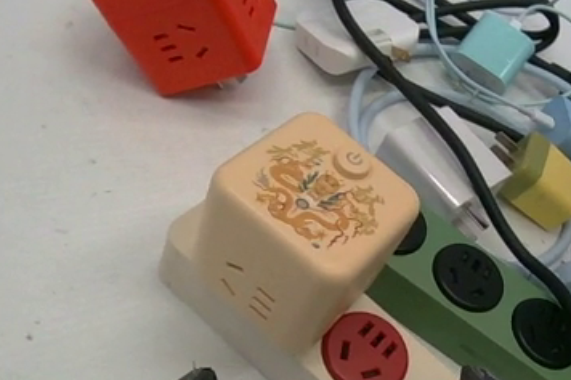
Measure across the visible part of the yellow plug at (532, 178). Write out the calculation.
Real size ≈ 4.3 cm
Opposite edges: (510, 201), (560, 151)
Size in the image = sqrt((560 - 510)^2 + (201 - 151)^2) = 71 px
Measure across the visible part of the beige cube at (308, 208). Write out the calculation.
Real size ≈ 7.1 cm
Opposite edges: (229, 301), (361, 148)
Size in the image = sqrt((361 - 229)^2 + (301 - 148)^2) = 202 px
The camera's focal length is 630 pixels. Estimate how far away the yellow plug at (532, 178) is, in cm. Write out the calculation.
Distance = focal length * real size / size in the image = 630 * 4.3 / 71 = 38.2 cm
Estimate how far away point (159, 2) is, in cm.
26.7
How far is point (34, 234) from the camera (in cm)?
24.6
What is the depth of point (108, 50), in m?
0.311
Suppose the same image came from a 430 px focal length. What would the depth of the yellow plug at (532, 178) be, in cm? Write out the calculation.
Distance = focal length * real size / size in the image = 430 * 4.3 / 71 = 26.0 cm
